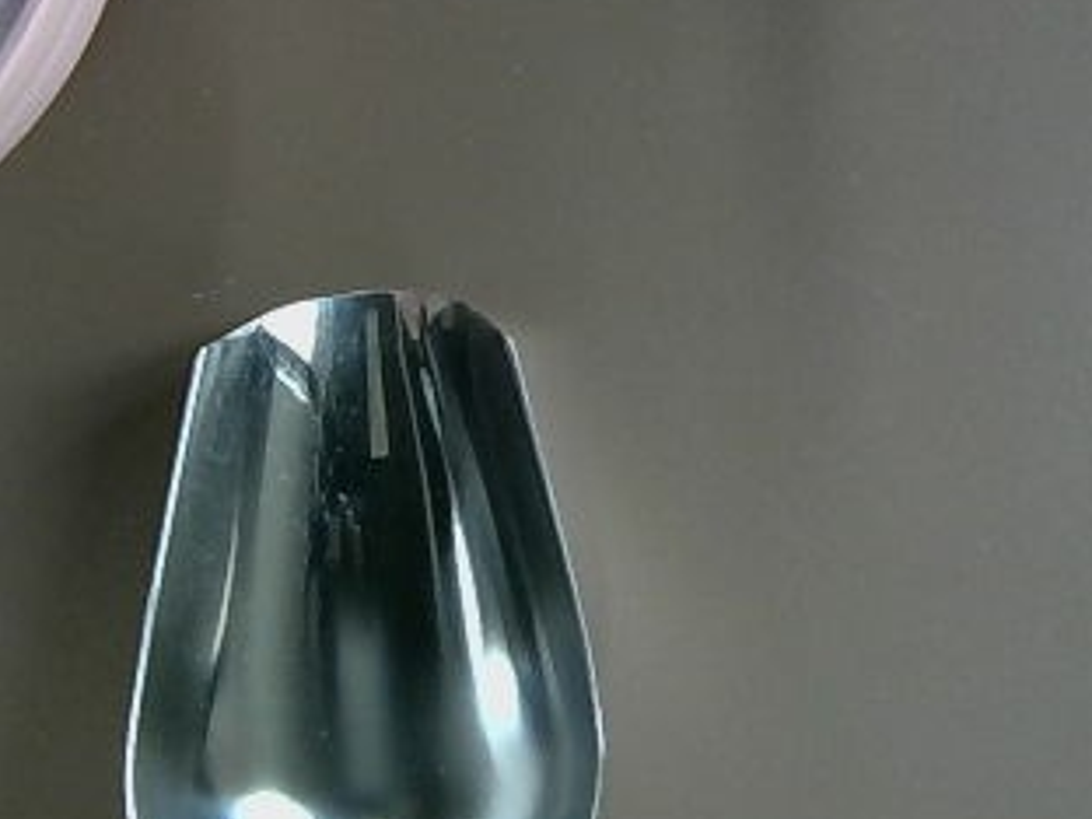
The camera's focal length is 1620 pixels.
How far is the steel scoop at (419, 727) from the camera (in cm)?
33.0
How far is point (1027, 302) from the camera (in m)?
0.352
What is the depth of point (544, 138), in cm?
36.1
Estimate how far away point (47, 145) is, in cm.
37.1
